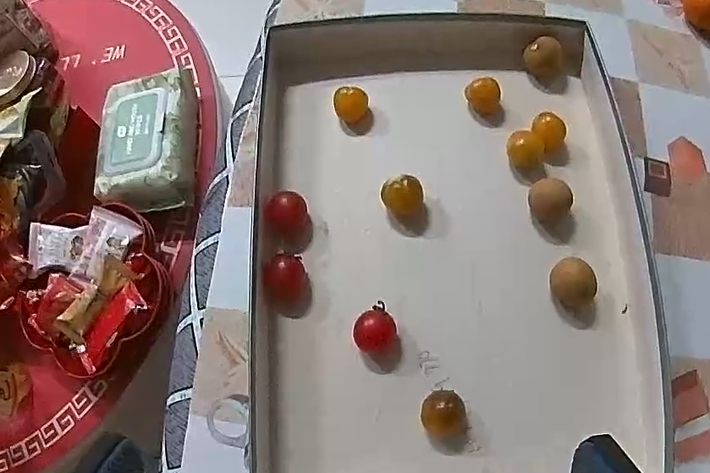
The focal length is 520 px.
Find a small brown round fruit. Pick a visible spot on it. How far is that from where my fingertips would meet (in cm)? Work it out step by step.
Where the fingertips would meet: at (355, 423), depth ≈ 13.1 cm
Small brown round fruit: at (573, 283), depth ≈ 25.3 cm
Forward = object depth − fingertip depth = 25.3 − 13.1 = 12.2 cm
Right of the fingertips ≈ 11.2 cm
Down from the fingertips ≈ -3.6 cm
Total distance = √(forward² + right² + down²) = √(12.2² + 11.2² + (-3.6)²) = 16.9 cm
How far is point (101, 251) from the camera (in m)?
0.461
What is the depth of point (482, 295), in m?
0.275
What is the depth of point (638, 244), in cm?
25.5
